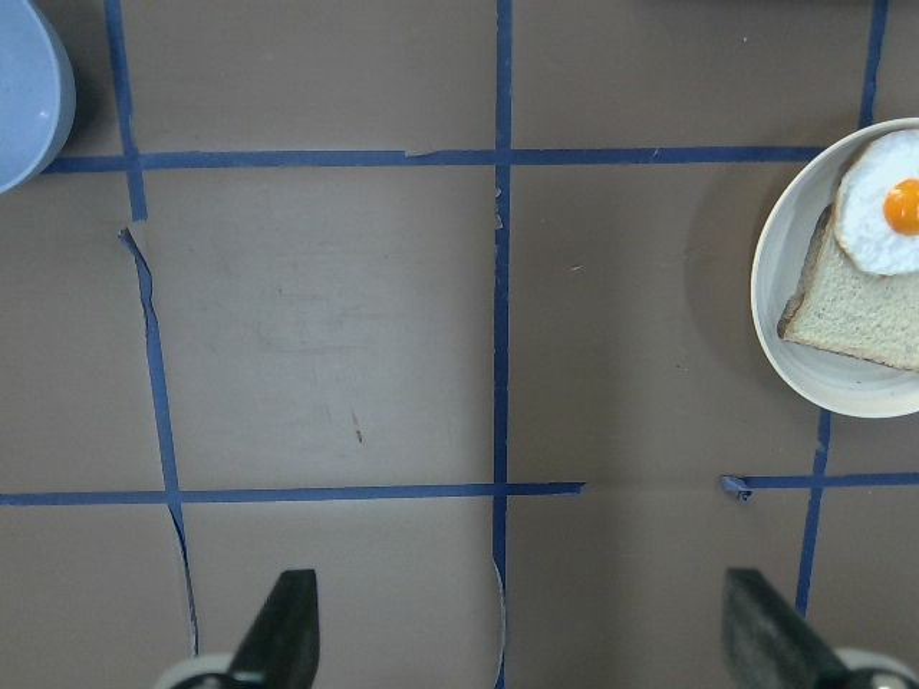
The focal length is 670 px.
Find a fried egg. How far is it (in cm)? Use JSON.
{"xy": [876, 223], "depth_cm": 42.6}
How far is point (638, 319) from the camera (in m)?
0.467
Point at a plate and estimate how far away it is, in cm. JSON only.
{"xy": [850, 386], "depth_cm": 47.1}
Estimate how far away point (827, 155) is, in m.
0.416
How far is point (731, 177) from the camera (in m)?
0.445
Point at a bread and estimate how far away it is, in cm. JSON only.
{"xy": [843, 309], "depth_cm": 44.9}
